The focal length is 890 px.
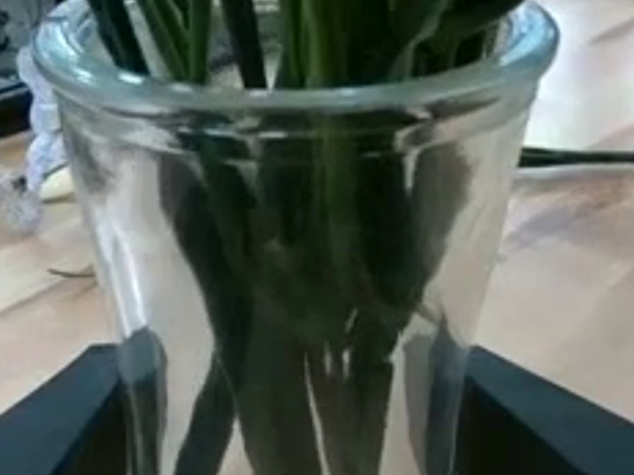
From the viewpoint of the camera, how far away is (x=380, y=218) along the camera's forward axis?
0.07 metres

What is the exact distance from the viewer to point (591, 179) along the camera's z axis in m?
0.37

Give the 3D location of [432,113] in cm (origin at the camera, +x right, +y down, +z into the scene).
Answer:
(0.8, -0.9, 6.9)

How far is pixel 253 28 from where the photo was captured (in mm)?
76

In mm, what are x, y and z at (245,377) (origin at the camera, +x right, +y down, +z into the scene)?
(-7, 13, 80)

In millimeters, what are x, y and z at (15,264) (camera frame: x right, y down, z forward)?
(-111, 10, 317)

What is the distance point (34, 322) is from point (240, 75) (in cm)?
22.9

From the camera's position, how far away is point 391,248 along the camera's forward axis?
0.07 metres

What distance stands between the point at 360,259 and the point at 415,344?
12 millimetres

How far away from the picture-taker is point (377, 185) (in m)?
0.07

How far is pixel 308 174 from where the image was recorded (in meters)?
0.07

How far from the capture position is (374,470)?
0.09 meters

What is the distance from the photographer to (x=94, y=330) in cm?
28.1

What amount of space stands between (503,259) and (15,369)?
0.557 ft

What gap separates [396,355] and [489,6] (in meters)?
0.03

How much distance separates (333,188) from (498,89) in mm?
15

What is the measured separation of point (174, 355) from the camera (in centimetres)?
8.2
